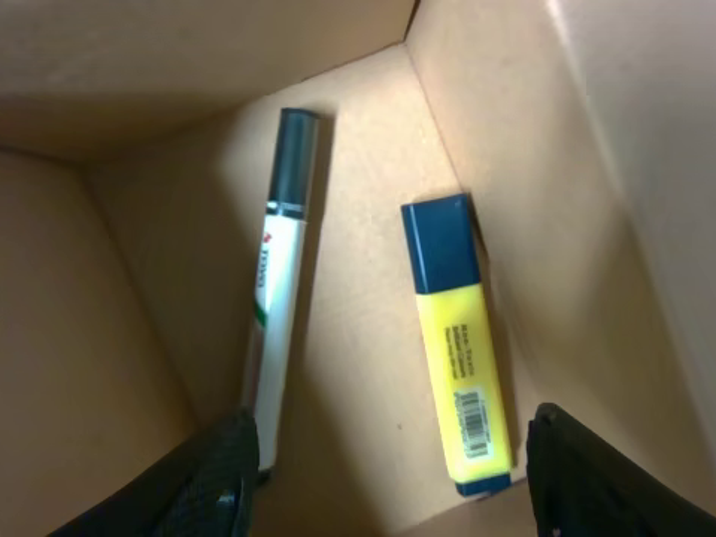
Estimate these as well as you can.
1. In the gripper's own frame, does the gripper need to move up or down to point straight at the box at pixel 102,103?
up
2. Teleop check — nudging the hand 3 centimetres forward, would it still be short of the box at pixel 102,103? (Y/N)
Y
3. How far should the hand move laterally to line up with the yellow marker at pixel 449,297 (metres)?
right by 0.021 metres
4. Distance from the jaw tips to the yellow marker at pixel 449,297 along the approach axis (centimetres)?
8.2 centimetres
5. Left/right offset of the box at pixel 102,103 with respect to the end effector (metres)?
left by 0.078 metres
